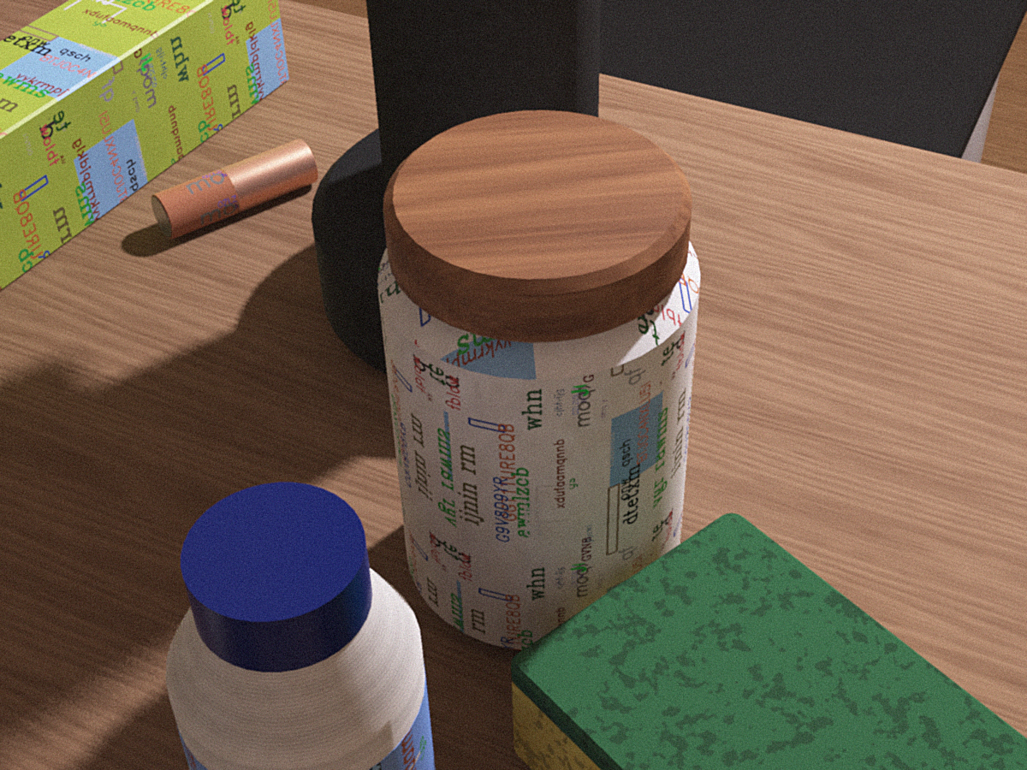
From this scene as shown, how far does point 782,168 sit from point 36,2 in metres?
0.288

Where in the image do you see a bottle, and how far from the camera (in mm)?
(293, 642), 242 mm

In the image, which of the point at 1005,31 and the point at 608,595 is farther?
the point at 1005,31

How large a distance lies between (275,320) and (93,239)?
0.072m

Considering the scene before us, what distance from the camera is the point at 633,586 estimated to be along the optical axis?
0.316 meters

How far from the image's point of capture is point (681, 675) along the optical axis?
0.983 feet

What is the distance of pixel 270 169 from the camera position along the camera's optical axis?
46.5 cm

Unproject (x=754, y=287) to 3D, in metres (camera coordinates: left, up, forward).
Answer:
(-0.069, 0.028, 0.437)

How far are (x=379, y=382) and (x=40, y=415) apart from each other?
9.0 cm

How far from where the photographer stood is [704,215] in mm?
463

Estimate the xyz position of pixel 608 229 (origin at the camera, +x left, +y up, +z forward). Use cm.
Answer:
(-1.7, 2.9, 28.2)

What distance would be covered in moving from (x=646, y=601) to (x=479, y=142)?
0.099 metres

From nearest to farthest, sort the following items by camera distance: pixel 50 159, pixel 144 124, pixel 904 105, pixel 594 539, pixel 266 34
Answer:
pixel 594 539, pixel 50 159, pixel 144 124, pixel 266 34, pixel 904 105

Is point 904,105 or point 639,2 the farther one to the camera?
point 639,2

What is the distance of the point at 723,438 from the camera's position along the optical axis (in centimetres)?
39.3

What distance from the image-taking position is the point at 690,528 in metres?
0.370

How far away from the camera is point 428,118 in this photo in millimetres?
371

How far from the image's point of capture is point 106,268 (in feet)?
1.480
